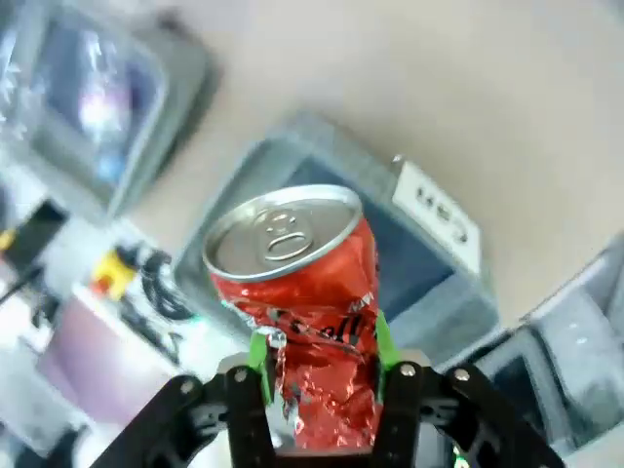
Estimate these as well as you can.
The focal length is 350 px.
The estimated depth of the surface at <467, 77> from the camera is 0.283 m.
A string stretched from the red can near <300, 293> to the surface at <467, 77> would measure 0.279 m.
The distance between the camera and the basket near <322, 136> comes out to 0.282 m.
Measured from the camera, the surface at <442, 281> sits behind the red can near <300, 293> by 0.257 m.
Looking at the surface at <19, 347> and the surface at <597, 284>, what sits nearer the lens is the surface at <19, 347>.
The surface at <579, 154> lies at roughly 0.288 m from the camera.
